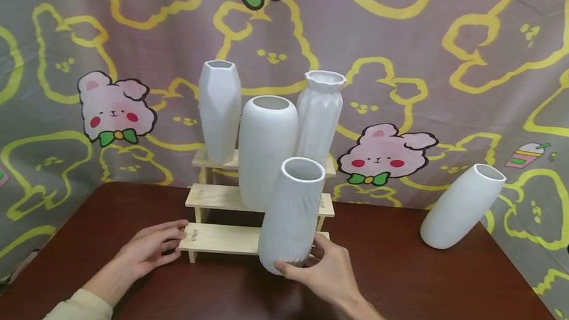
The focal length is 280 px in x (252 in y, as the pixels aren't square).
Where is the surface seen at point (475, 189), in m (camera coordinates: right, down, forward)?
(0.364, 0.063, 0.554)

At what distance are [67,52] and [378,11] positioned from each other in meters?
0.54

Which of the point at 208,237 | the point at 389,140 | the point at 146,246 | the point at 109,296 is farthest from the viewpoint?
the point at 389,140

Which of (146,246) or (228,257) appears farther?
(228,257)

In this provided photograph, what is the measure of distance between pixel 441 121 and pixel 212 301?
0.57 metres

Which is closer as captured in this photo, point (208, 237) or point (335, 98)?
point (335, 98)

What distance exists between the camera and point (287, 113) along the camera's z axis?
16.95 inches

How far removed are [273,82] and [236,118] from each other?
11.5cm

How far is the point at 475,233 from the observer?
2.392 ft

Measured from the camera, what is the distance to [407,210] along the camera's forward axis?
2.574ft

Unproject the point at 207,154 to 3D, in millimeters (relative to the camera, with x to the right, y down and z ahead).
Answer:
(-154, -13, 564)

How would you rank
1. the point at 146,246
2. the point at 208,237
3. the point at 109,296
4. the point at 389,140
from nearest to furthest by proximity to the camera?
the point at 109,296
the point at 146,246
the point at 208,237
the point at 389,140

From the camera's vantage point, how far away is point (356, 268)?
58.1 centimetres

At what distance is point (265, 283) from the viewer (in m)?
0.55

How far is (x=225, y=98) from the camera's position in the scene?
471 mm

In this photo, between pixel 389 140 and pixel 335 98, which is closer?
pixel 335 98

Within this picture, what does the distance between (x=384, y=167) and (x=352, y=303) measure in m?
0.36

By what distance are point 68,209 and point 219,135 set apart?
1.304ft

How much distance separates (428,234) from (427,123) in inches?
11.01

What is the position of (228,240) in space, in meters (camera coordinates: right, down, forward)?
(-0.113, 0.179, 0.567)

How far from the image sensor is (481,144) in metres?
0.60

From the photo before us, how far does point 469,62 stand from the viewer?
0.49 metres

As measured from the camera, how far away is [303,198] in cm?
37.2
